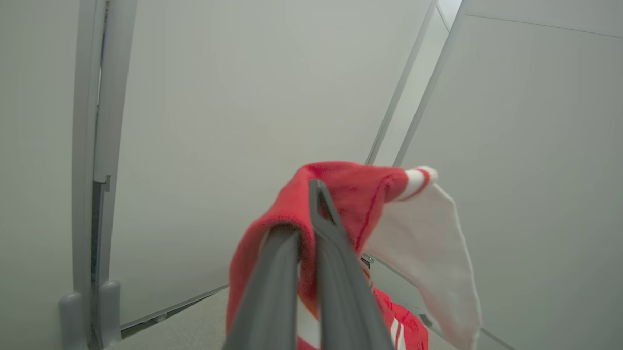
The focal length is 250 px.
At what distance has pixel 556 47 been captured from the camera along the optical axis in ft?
2.032

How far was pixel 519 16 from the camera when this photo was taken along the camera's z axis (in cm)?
66.4

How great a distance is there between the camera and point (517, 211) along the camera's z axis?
2.246 feet

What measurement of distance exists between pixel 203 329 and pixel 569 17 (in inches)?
42.42

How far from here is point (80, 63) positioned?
0.975ft

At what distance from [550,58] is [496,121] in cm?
20.3

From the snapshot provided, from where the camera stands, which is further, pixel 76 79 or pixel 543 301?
pixel 543 301

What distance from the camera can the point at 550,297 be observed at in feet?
2.109

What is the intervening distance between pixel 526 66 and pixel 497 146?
9.02 inches

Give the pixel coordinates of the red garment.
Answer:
[354,190]

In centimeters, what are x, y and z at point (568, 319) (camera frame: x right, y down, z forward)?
(67.4, 38.1, 62.1)

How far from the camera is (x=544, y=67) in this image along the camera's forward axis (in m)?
0.636

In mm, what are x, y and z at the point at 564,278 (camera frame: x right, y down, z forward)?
(661, 271, 625)

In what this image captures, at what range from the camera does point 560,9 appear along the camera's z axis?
1.997ft

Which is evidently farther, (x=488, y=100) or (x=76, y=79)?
(x=488, y=100)

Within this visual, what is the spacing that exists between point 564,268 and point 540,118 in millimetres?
400

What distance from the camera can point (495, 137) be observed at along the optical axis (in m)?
0.710

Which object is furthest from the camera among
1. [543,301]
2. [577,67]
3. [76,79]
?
[543,301]
